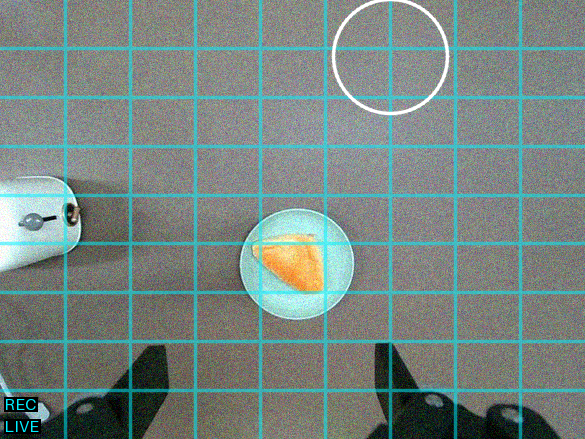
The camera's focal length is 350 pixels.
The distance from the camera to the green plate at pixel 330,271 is 629 millimetres.
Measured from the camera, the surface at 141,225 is 618 millimetres away.
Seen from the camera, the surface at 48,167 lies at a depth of 600 millimetres.
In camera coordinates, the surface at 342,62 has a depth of 593 millimetres.
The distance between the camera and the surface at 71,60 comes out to 580 millimetres.
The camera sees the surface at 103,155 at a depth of 601 millimetres.
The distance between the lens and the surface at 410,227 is 633 millimetres.
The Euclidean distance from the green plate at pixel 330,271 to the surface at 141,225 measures 344 millimetres.
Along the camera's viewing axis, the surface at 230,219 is 621 millimetres out.
